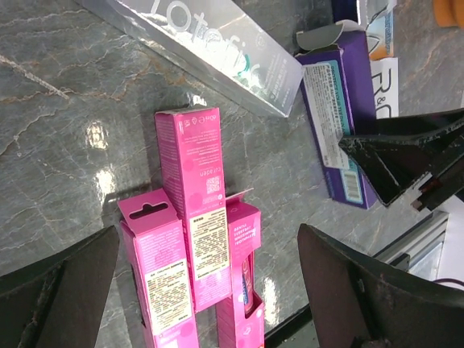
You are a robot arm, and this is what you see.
[request] If an object sitting exactly at the photo's centre swapped places with the purple carton located at (337,84), which way would the purple carton located at (337,84) move, left or right?
[reply] left
[request] Panning which way, left or right, would carry the purple carton located at (337,84) out of view before it ever reaches the centre?
[reply] left
